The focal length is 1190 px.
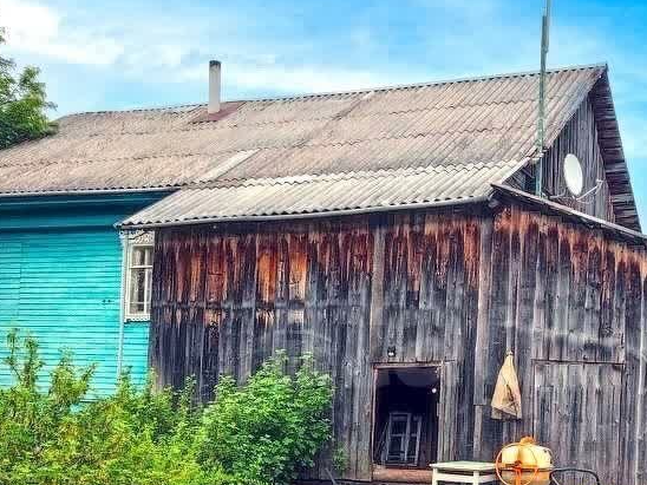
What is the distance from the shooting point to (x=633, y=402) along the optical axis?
14692 mm

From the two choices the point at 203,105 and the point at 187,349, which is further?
the point at 203,105

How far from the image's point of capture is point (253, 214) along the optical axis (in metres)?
16.5

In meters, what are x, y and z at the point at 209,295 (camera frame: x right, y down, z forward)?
(-1.63, 0.76, 17.36)

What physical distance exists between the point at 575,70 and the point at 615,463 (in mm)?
7145

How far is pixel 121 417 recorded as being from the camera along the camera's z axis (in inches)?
395

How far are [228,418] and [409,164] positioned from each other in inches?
185

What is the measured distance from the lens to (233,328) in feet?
56.1

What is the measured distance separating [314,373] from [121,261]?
17.1ft

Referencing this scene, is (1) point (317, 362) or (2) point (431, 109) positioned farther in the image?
(2) point (431, 109)

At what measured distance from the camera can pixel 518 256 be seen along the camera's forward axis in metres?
14.9

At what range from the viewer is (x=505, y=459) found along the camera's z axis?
13.7 m

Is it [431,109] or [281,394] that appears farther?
[431,109]

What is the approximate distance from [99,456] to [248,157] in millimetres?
10788

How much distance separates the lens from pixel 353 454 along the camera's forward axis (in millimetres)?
15927

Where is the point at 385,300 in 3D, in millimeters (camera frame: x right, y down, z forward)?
(829, 768, 15776)

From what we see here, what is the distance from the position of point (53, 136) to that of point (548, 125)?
11.4 metres

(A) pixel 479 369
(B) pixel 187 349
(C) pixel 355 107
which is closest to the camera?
(A) pixel 479 369

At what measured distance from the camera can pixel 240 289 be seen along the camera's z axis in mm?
17076

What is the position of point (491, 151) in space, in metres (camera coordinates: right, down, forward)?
(2.39, -1.29, 16.69)

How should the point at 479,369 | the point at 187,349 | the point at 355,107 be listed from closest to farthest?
1. the point at 479,369
2. the point at 187,349
3. the point at 355,107

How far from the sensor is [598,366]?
14.9 m

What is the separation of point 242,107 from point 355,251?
7787 mm
